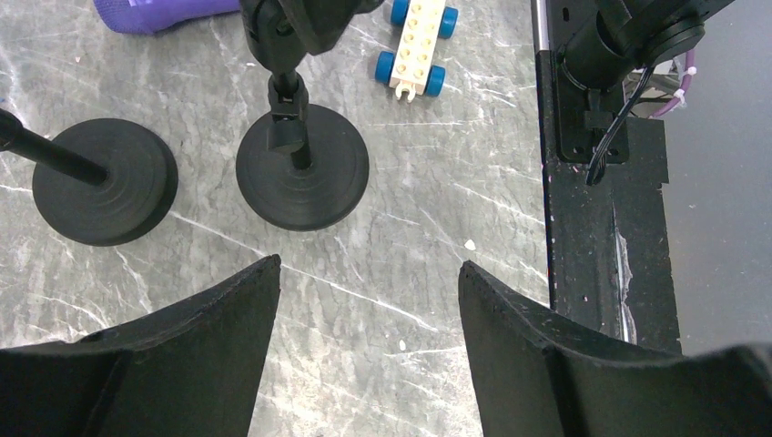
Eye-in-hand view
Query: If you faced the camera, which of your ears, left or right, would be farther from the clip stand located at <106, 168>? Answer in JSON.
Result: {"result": "left"}
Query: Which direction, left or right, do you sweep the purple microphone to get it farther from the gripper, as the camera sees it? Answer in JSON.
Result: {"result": "left"}
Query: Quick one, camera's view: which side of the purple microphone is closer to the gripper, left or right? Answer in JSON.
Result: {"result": "right"}
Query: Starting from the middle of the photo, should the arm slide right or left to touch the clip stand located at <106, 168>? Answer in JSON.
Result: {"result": "left"}
